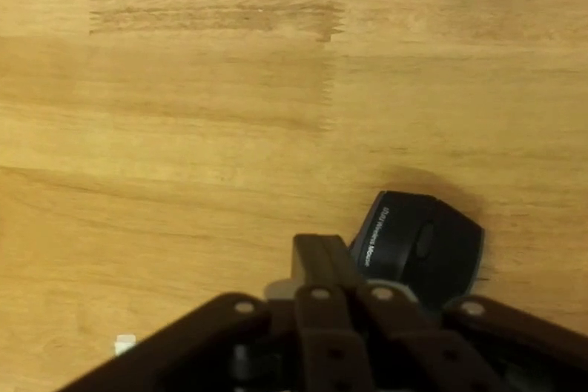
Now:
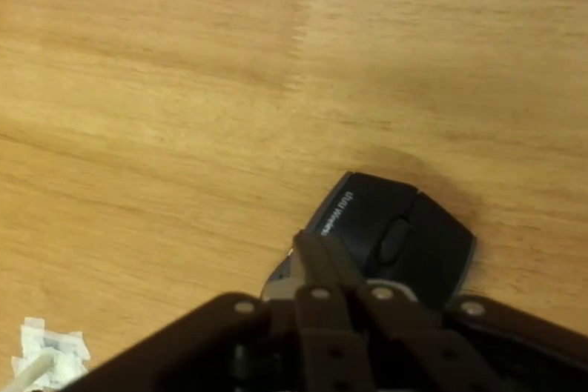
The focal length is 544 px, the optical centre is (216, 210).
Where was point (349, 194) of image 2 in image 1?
[386, 209]
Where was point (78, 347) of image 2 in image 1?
hidden
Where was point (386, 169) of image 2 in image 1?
[408, 183]
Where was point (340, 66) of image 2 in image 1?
[363, 108]
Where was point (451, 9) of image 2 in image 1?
[444, 59]
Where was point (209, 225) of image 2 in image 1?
[269, 242]
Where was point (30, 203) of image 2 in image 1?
[111, 241]
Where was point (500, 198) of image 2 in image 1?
[497, 196]
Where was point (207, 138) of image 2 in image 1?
[261, 173]
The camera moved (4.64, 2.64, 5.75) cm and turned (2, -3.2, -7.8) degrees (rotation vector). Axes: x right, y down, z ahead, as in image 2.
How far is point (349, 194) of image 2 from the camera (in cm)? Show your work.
Match in image 1: (386, 209)
Lens distortion: small
Corrected for the turn = (386, 209) rotated by (-2, 3.2, 7.8) degrees = (417, 254)
Parallax in x = 417 - 349 = 68 px
Pixels from centre = 417 - 216 = 201 px
Depth = (focal length * move right - pixels from centre * move ahead) / parallax = (544 * 4.64 - 201 * 5.75) / 68 = (2524.16 - 1155.75) / 68 = 1368.41 / 68 = 20.1 cm
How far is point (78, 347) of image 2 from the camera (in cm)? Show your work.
Match in image 1: hidden, so can't triangulate
Depth by eye: about 27.9 cm
